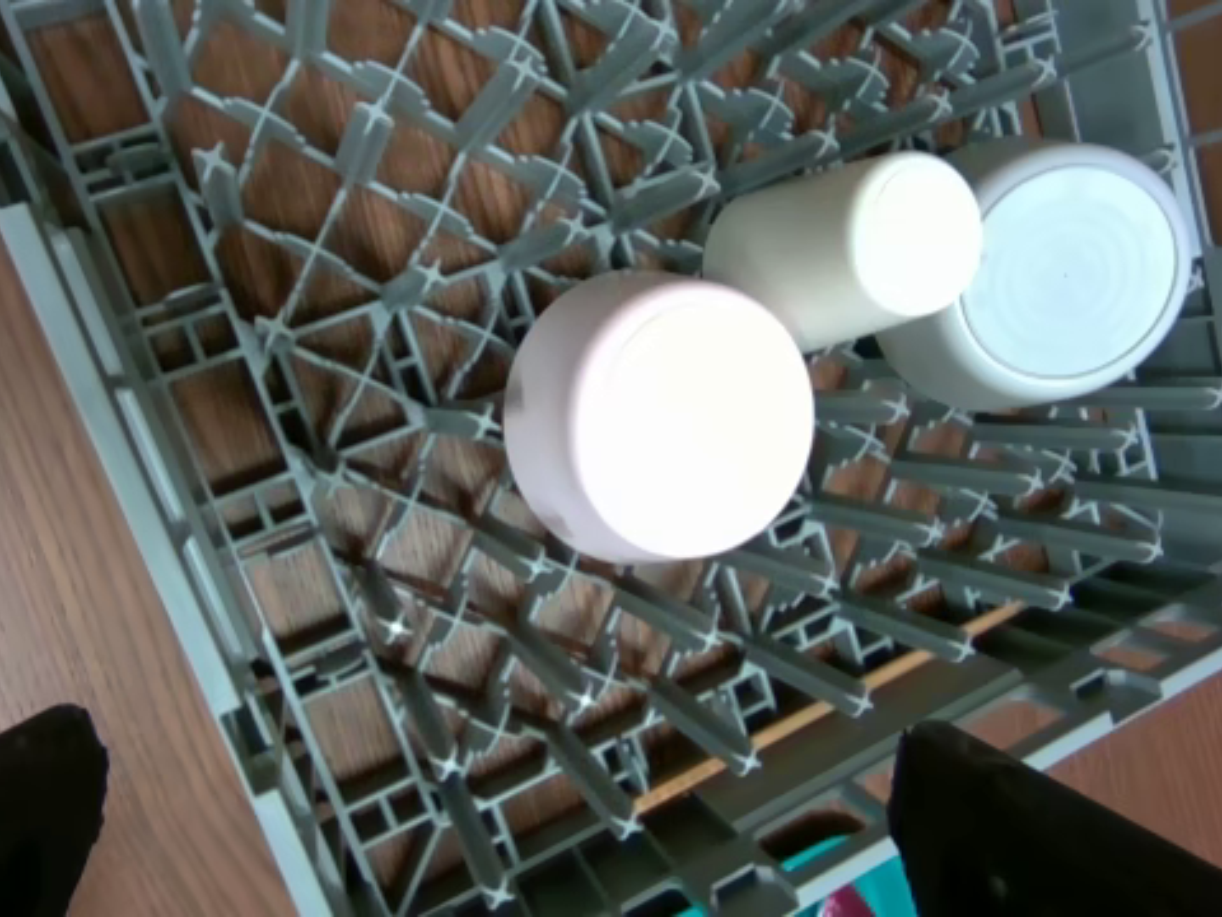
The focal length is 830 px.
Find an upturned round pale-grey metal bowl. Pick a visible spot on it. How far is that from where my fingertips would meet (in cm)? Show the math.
Where the fingertips would meet: at (493, 752), depth ≈ 9.5 cm
Upturned round pale-grey metal bowl: at (1060, 266), depth ≈ 31.9 cm
Forward = object depth - fingertip depth = 31.9 - 9.5 = 22.4 cm
Right of the fingertips ≈ 21.9 cm
Down from the fingertips ≈ -10.9 cm
Straight-line distance = √(forward² + right² + down²) = √(22.4² + 21.9² + (-10.9)²) = 33.2 cm
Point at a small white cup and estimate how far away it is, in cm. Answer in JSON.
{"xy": [843, 243], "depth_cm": 28.8}
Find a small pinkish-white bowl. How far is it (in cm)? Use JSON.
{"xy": [658, 413], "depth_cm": 28.9}
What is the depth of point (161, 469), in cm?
25.3
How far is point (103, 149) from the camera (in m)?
0.309
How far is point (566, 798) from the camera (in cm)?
38.9
